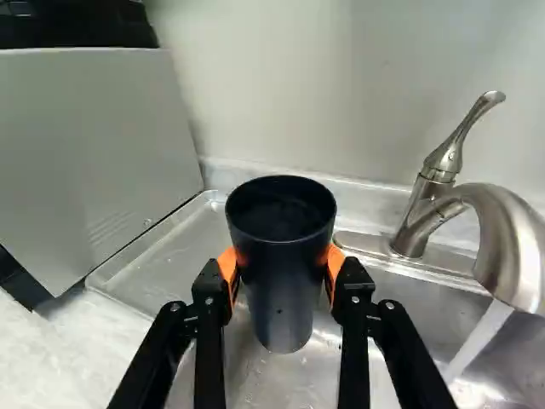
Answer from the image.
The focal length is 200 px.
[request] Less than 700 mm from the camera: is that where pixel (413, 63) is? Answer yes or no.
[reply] yes
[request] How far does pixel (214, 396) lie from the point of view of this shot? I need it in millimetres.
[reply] approximately 80 mm
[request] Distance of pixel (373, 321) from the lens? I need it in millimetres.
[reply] approximately 116 mm
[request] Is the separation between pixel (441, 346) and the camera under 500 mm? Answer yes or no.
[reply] yes
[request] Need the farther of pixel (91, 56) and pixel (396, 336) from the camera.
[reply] pixel (91, 56)
